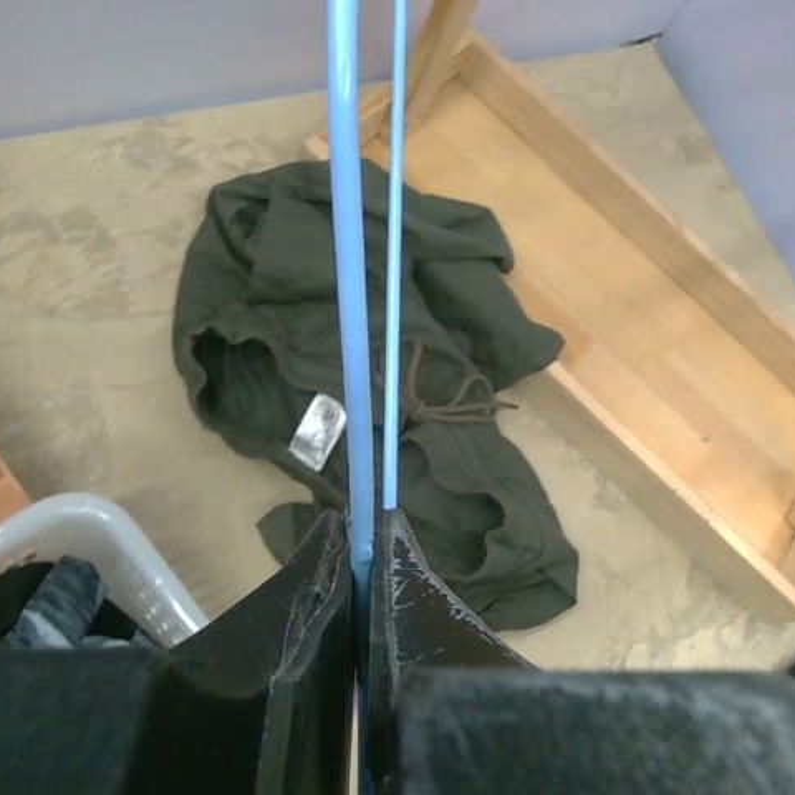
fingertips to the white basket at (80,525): 303 mm
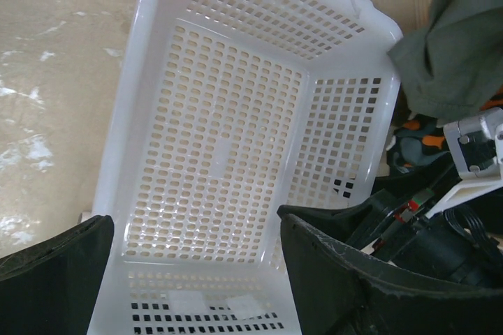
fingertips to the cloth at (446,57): 334 mm
